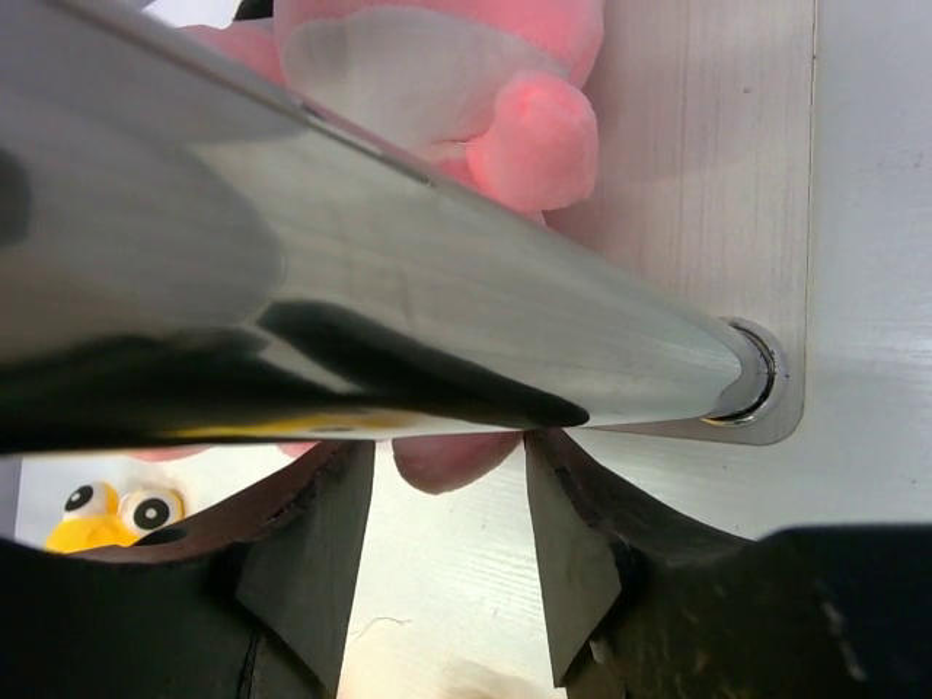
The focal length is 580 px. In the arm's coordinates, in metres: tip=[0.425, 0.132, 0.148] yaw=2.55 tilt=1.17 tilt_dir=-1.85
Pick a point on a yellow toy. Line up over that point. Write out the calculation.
Yellow toy: at (102, 517)
Going straight down, the gripper lands at: (625, 441)
Offset right in the image ≈ -0.384 m
Offset up in the image ≈ -0.042 m
Image right, in the arm's axes = (cos(yaw), sin(yaw)) = (cos(2.55), sin(2.55)) = (-0.830, 0.558)
Image up, in the arm's axes = (-sin(yaw), cos(yaw)) = (-0.558, -0.830)
Move = offset right · image right + offset up · image up = -0.384 · (-0.830, 0.558) + (-0.042) · (-0.558, -0.830) = (0.342, -0.179) m
Goal = tip + move = (0.425, 0.132) + (0.342, -0.179) = (0.767, -0.047) m
Length of the move = √(0.342² + (-0.179)²) = 0.386 m
Already lined up (within 0.02 m)? 0.386 ≥ 0.02, so no
